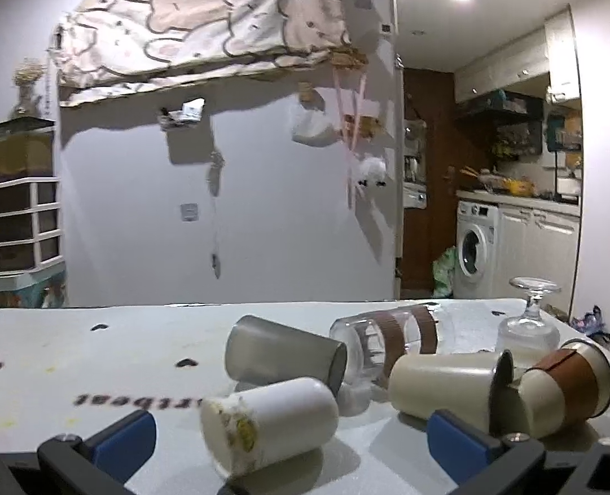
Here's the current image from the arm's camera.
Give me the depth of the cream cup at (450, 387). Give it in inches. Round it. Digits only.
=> 13
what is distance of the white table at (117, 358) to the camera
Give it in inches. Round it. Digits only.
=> 19
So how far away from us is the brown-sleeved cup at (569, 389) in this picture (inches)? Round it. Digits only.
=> 11
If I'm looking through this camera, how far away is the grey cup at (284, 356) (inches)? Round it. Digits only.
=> 16
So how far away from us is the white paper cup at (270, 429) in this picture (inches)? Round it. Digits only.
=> 11
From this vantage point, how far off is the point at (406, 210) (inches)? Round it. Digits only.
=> 133
